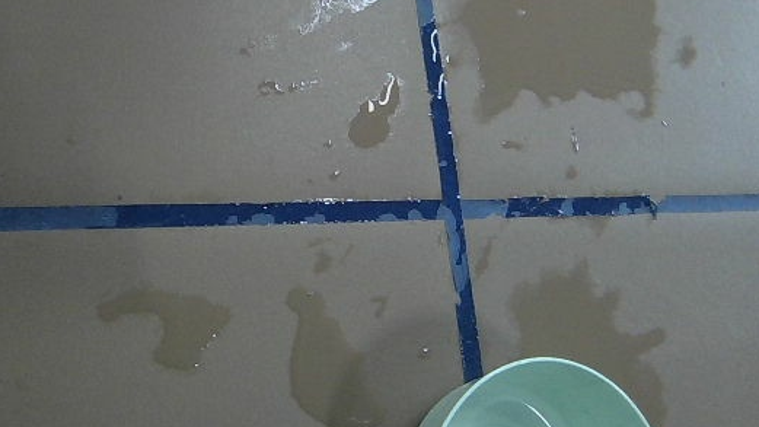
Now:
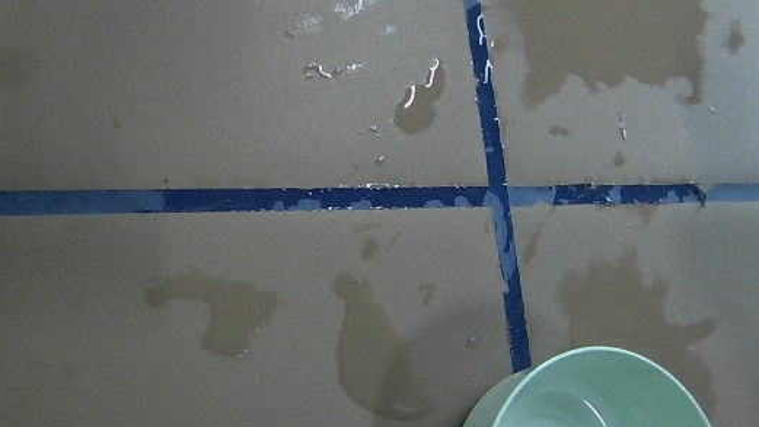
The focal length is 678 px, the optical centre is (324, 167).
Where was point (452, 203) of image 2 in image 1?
[405, 216]
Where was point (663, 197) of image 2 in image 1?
[615, 209]
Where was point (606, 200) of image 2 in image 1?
[559, 212]
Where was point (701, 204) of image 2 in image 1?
[653, 216]
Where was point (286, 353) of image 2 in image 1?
[238, 366]
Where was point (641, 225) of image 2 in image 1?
[593, 236]
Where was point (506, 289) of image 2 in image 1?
[458, 301]
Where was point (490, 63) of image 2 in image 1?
[444, 79]
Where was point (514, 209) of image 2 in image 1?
[467, 221]
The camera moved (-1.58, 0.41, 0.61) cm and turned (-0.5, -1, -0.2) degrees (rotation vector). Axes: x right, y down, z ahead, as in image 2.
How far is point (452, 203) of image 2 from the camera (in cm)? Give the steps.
Same point in image 1: (405, 216)
Lens distortion: small
With the camera's turn undone = (405, 216) rotated by (0.5, 1, 0.2) degrees = (417, 210)
Disparity in x = 417 - 452 = -35 px
Pixels from centre = 417 - 324 = 93 px
Depth = (focal length × move right - pixels from centre × move ahead) / disparity = (678 × (-1.58) - 93 × 0.61) / (-35) = (-1071.24 - 56.73) / (-35) = -1127.97 / (-35) = 32.2 cm
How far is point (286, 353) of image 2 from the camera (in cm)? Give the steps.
Same point in image 1: (238, 366)
Lens distortion: small
With the camera's turn undone = (238, 366) rotated by (0.5, 1, 0.2) degrees = (250, 359)
Disparity in x = 250 - 286 = -36 px
Pixels from centre = 250 - 324 = -74 px
Depth = (focal length × move right - pixels from centre × move ahead) / disparity = (678 × (-1.58) - (-74) × 0.61) / (-36) = (-1071.24 - (-45.14)) / (-36) = -1026.1 / (-36) = 28.5 cm
